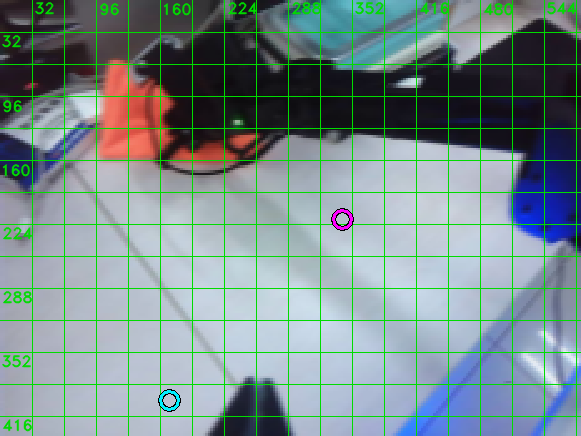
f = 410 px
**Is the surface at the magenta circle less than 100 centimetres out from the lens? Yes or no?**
Yes

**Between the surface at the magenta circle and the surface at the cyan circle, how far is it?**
About 30 centimetres

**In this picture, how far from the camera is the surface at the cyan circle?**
About 41 centimetres

